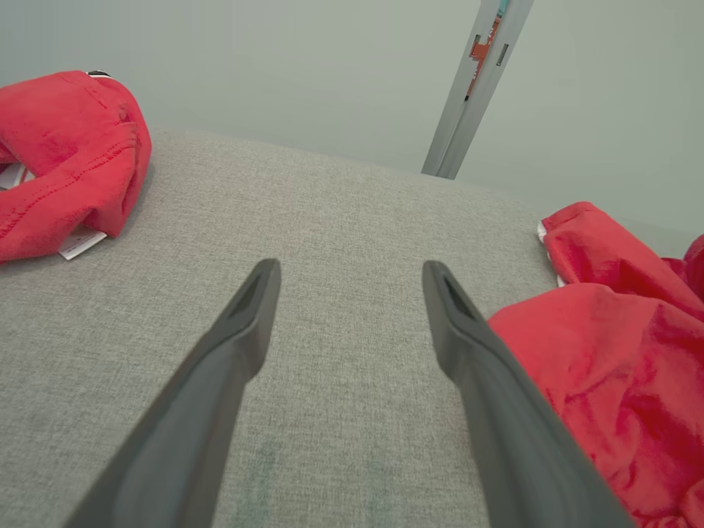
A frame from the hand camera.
(1) farther from camera: the spot at pixel (502, 200) than the spot at pixel (162, 273)?
Options: Yes | No
Solution: Yes
(2) What depth does the camera see the spot at pixel (56, 59) at?
Options: 29.0 cm | 59.4 cm
Solution: 59.4 cm
(3) What is the depth value of the spot at pixel (617, 279)?
Options: 6.5 cm | 3.2 cm | 13.1 cm | 26.4 cm
Solution: 26.4 cm
(4) Is it the case that the spot at pixel (374, 422) lies farther from the camera than the spot at pixel (281, 249)?
Options: No | Yes
Solution: No
(5) Where along the depth axis is the spot at pixel (407, 145), counting from the camera?
Options: 41.1 cm | 69.9 cm
Solution: 69.9 cm
(6) How far off is the spot at pixel (374, 422) from the spot at pixel (407, 145)?
Options: 61.8 cm | 12.9 cm | 5.9 cm | 28.2 cm
Solution: 61.8 cm
(7) How far from the spot at pixel (281, 249) is the spot at pixel (502, 200)?
Options: 95.0 cm | 51.4 cm | 27.8 cm
Solution: 27.8 cm
(8) Now find how far the spot at pixel (617, 279) is from the spot at pixel (162, 273).
Options: 15.9 cm | 62.1 cm | 122.7 cm | 31.4 cm
Solution: 31.4 cm
